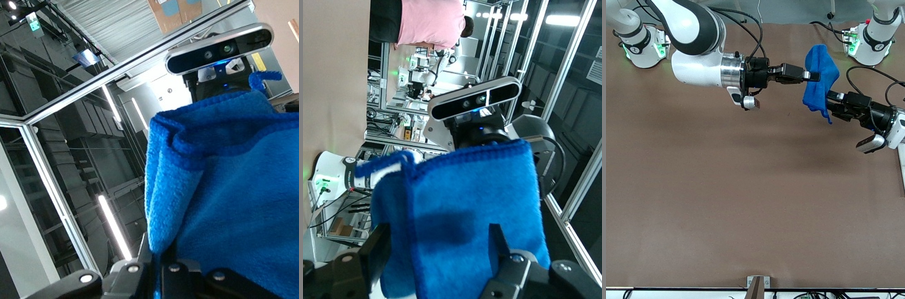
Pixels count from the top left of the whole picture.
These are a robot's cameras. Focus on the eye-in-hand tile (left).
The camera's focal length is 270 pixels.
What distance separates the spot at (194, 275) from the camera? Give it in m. Around 0.117 m.
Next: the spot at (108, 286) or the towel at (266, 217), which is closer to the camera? It looks like the spot at (108, 286) is nearer.
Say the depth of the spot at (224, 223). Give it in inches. It's 5.7 in away.
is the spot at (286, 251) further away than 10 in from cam no
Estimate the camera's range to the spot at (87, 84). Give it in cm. Somewhere near 120.5 cm.
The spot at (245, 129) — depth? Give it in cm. About 15.0 cm from the camera.
